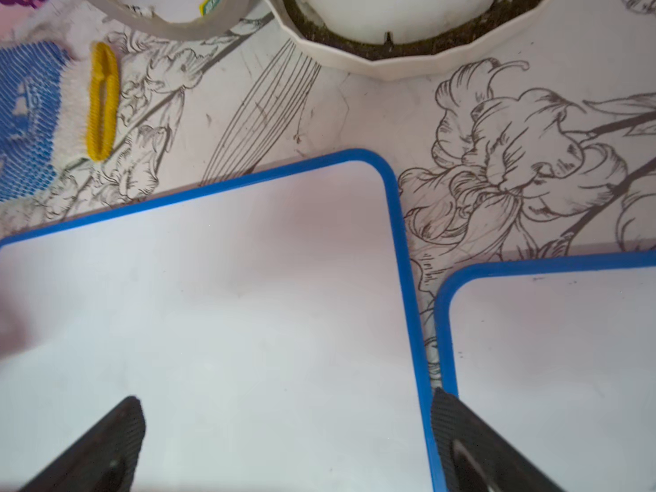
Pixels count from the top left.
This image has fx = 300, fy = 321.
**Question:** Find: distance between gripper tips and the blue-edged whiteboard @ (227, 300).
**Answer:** 8 cm.

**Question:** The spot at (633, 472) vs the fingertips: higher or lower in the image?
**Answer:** Lower.

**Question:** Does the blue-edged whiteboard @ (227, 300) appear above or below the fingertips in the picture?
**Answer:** Above.

